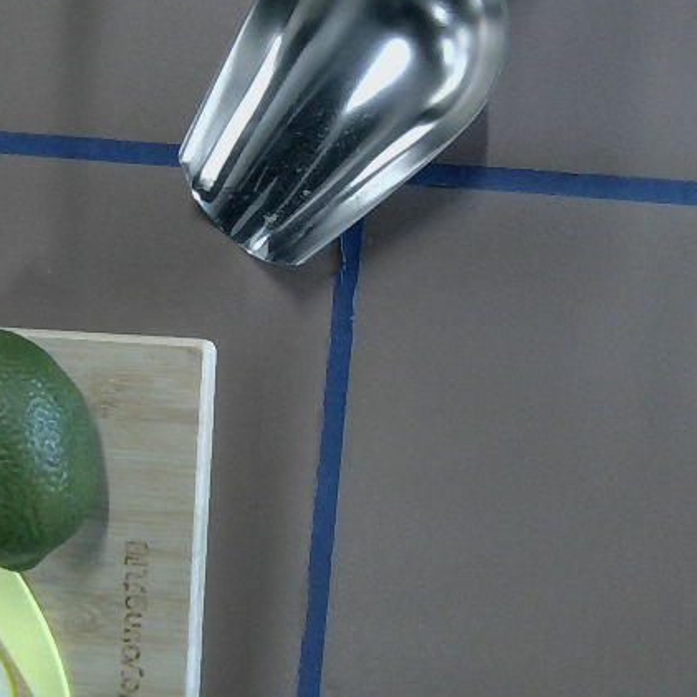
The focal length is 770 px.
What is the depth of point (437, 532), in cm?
33.0
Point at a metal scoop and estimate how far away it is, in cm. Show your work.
Pixel: (368, 55)
Edges: (253, 5), (466, 127)
Size in the image = √((466 - 253)² + (127 - 5)²) = 245 px
True size ≈ 9.6 cm
Depth = focal length · true size / size in the image = 770 · 9.6 / 245 = 30.2 cm
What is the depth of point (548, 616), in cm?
32.6
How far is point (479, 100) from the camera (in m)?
0.292
